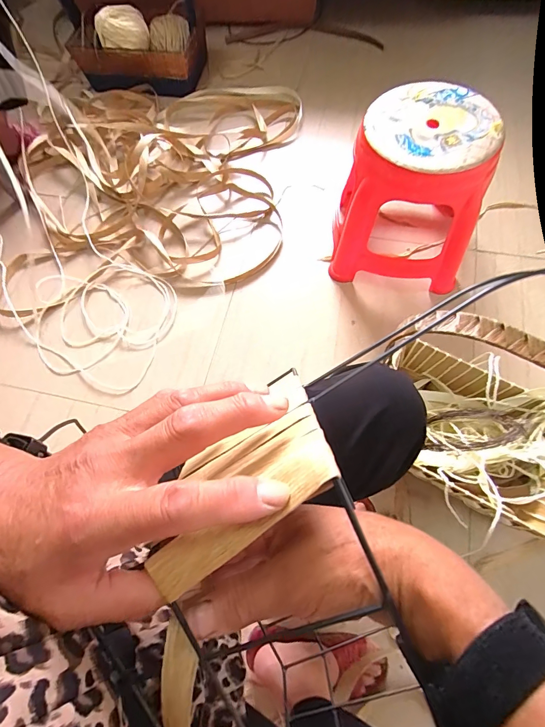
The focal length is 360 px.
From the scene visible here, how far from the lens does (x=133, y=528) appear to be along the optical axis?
0.148m

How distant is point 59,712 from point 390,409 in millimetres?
321

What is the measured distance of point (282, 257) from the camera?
3.324ft

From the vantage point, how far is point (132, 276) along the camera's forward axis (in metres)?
1.000

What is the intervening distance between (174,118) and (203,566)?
1.486 m

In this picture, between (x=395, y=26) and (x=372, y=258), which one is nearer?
(x=372, y=258)

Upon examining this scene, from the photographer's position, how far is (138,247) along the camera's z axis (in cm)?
103.6

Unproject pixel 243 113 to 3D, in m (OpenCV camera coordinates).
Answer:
(-0.100, -0.853, 1.244)

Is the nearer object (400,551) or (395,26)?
(400,551)

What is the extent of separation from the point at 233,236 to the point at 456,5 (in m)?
1.332

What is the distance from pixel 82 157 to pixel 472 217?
116.5 cm

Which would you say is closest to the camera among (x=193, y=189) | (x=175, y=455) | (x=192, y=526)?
(x=192, y=526)

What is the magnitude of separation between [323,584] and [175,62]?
154.2cm

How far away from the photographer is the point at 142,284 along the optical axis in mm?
993

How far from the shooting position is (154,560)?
0.561 feet

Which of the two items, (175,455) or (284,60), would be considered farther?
(284,60)

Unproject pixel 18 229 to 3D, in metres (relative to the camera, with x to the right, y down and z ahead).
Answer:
(-0.800, -0.422, 1.149)

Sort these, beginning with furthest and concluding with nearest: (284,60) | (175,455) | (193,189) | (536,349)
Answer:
(284,60)
(193,189)
(536,349)
(175,455)

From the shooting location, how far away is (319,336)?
0.937 meters

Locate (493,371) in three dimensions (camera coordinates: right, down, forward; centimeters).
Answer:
(41.9, 1.5, 69.1)

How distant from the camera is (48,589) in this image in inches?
6.17

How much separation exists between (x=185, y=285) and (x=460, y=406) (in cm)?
72.8

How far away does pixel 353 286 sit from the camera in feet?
3.113
